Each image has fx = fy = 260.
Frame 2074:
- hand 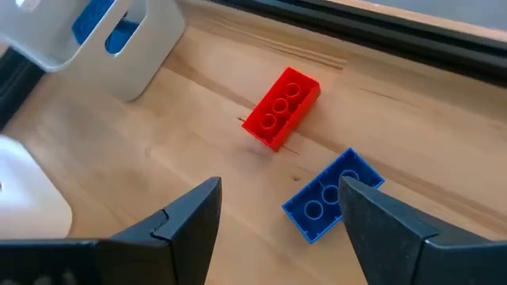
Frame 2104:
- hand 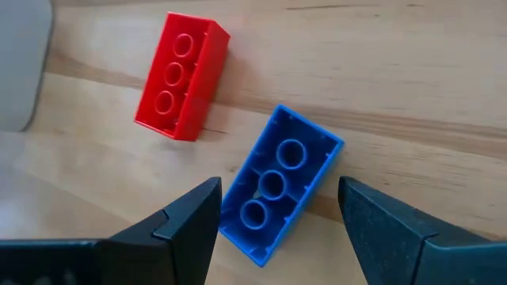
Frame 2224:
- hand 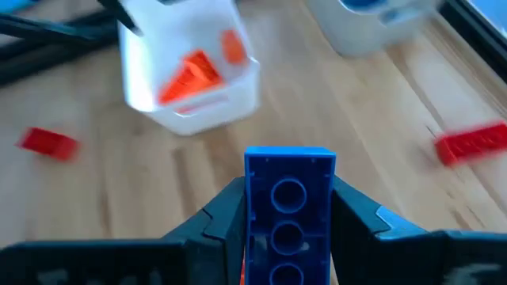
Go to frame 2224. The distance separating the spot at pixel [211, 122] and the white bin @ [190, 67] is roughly 70 mm.
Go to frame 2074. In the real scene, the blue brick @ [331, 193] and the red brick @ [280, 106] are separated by 79 mm, point to point.
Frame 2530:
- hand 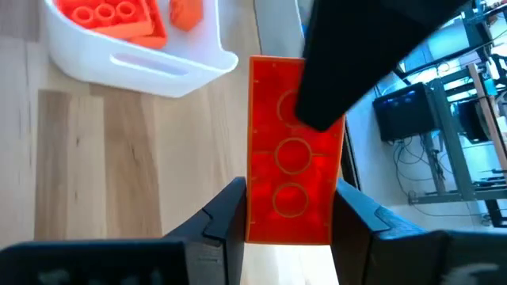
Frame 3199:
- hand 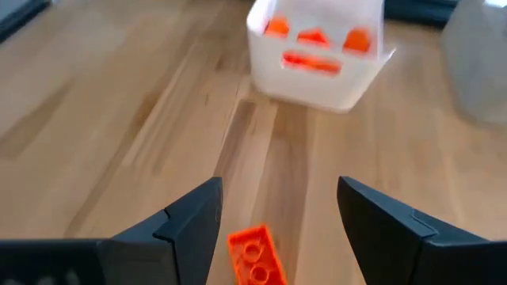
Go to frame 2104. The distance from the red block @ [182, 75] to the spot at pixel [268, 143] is 60 mm.
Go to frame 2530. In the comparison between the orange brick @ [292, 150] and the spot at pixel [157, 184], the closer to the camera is the orange brick @ [292, 150].
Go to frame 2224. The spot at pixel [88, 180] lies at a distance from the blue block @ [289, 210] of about 328 mm.
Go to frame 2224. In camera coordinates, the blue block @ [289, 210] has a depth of 89 mm.
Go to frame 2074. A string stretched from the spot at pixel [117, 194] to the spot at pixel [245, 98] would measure 159 mm.
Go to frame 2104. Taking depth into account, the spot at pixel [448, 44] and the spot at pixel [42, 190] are 287 mm apart.
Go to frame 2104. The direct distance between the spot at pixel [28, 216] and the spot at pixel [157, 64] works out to 186 mm.
